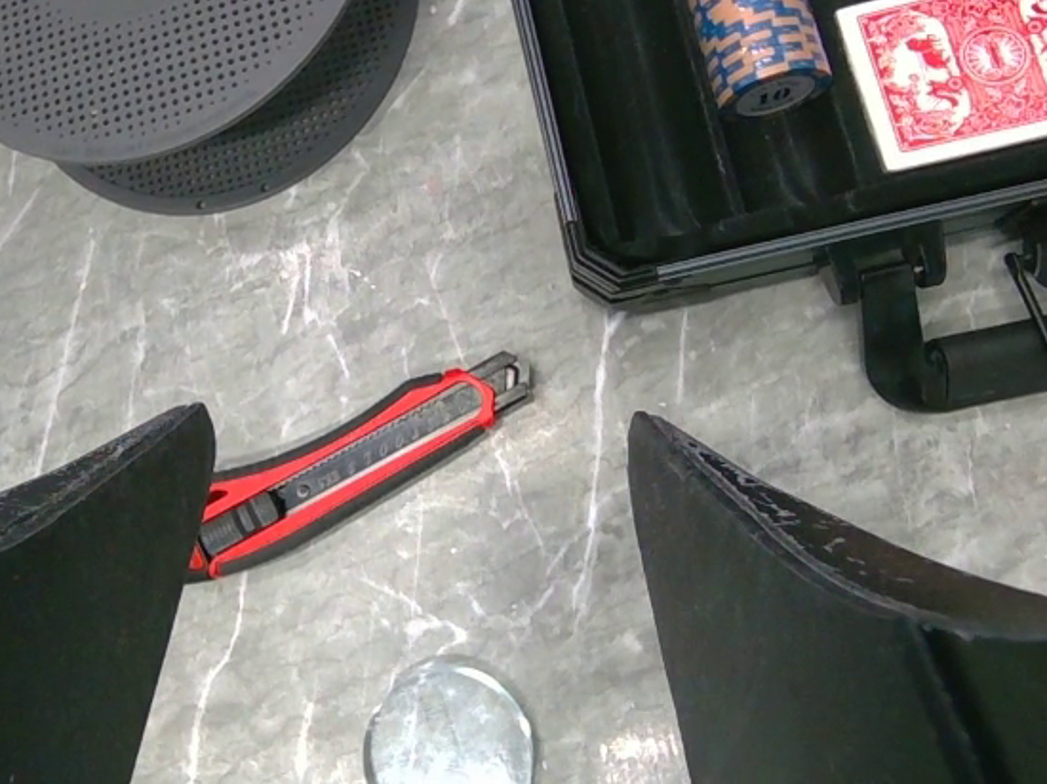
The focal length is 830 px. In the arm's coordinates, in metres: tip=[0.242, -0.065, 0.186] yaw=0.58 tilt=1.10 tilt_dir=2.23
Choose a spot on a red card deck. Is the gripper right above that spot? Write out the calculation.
Red card deck: at (1000, 61)
Spot straight below the gripper: (505, 469)
Gap right in the picture ≈ 0.178 m
Gap up in the picture ≈ 0.140 m
Picture right, in the arm's axes = (cos(yaw), sin(yaw)) = (cos(0.58), sin(0.58)) = (0.836, 0.548)
Picture up, in the arm's axes = (-sin(yaw), cos(yaw)) = (-0.548, 0.836)
Move = gap right × picture right + gap up × picture up = 0.178 × (0.836, 0.548) + 0.140 × (-0.548, 0.836) = (0.072, 0.215) m
New position = tip + move = (0.242, -0.065) + (0.072, 0.215) = (0.314, 0.150) m
Distance to move = √(0.072² + 0.215²) = 0.227 m
Lined up (within 0.02 m)? 0.227 ≥ 0.02, so no
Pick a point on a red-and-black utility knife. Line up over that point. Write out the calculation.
Red-and-black utility knife: at (276, 499)
Spot straight below the gripper: (505, 469)
Gap right in the picture ≈ -0.087 m
Gap up in the picture ≈ -0.012 m
Picture right, in the arm's axes = (cos(yaw), sin(yaw)) = (cos(0.58), sin(0.58)) = (0.836, 0.548)
Picture up, in the arm's axes = (-sin(yaw), cos(yaw)) = (-0.548, 0.836)
Move = gap right × picture right + gap up × picture up = -0.087 × (0.836, 0.548) + (-0.012) × (-0.548, 0.836) = (-0.066, -0.058) m
New position = tip + move = (0.242, -0.065) + (-0.066, -0.058) = (0.176, -0.123) m
Distance to move = √((-0.066)² + (-0.058)²) = 0.088 m
Lined up before the move (within 0.02 m)? 0.088 ≥ 0.02, so no
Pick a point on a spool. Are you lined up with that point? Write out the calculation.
Spool: at (158, 14)
Spot straight below the gripper: (505, 469)
Gap right in the picture ≈ -0.121 m
Gap up in the picture ≈ 0.163 m
Picture right, in the arm's axes = (cos(yaw), sin(yaw)) = (cos(0.58), sin(0.58)) = (0.836, 0.548)
Picture up, in the arm's axes = (-sin(yaw), cos(yaw)) = (-0.548, 0.836)
Move = gap right × picture right + gap up × picture up = -0.121 × (0.836, 0.548) + 0.163 × (-0.548, 0.836) = (-0.190, 0.070) m
New position = tip + move = (0.242, -0.065) + (-0.190, 0.070) = (0.052, 0.005) m
Distance to move = √((-0.190)² + 0.070²) = 0.202 m
Lined up (within 0.02 m)? 0.202 ≥ 0.02, so no
